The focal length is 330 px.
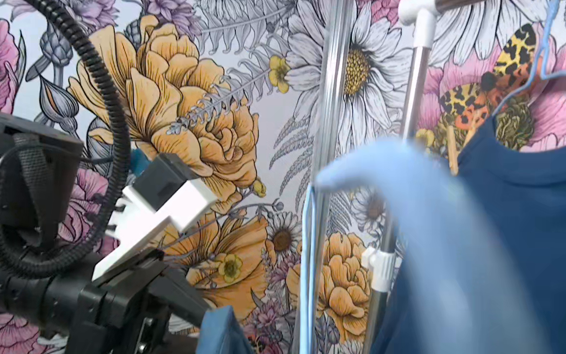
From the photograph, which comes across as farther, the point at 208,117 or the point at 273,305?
the point at 273,305

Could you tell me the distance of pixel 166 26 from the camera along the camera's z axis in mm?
608

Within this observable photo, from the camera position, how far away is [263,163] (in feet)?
2.436

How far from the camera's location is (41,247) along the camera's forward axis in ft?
0.789

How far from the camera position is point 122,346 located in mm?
235

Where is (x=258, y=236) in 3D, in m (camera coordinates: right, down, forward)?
(-0.055, 0.135, 0.764)

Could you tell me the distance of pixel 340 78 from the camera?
0.776m

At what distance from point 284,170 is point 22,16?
1.577 feet

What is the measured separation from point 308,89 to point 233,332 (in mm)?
616

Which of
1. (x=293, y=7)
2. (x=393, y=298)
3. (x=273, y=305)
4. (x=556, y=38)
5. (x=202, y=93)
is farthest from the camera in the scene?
(x=273, y=305)

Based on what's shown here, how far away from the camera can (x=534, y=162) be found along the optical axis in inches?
9.23

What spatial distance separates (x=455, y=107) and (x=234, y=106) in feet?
1.334

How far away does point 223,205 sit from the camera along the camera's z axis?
0.708 m

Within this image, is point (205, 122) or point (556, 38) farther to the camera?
point (205, 122)

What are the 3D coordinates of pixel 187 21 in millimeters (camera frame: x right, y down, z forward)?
(-161, -242, 623)

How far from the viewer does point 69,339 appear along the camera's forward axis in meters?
0.207

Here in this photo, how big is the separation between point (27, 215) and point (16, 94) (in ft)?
1.219

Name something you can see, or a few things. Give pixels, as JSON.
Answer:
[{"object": "wire", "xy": [303, 306]}]
